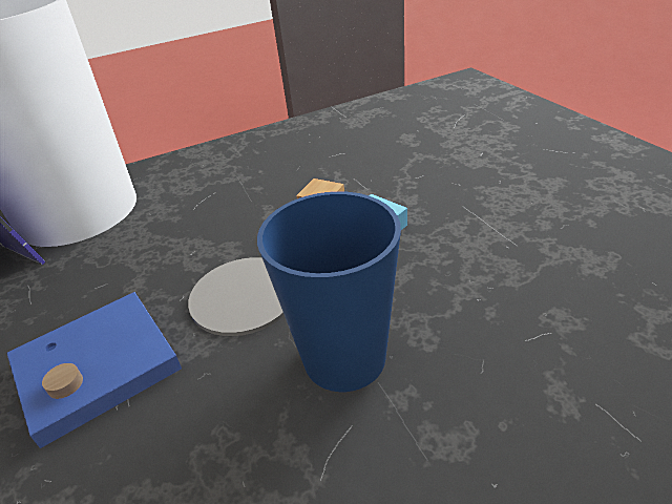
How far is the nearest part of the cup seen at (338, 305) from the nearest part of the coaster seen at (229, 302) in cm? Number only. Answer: 3.5
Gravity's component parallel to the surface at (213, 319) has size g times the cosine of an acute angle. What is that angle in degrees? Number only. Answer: 90
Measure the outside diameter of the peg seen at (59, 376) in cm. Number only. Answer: 2.2
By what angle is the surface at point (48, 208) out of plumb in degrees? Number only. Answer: 1
